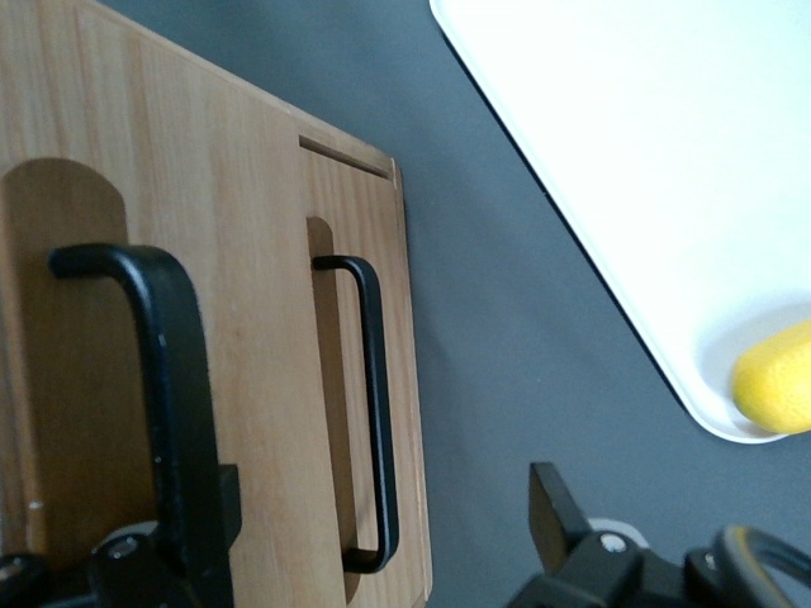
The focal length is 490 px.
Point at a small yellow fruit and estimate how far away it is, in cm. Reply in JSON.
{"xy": [773, 373], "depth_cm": 25.7}
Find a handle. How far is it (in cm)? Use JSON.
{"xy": [190, 535], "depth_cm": 11.0}
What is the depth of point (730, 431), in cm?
29.9
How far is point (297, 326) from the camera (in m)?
0.209
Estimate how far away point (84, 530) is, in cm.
12.2
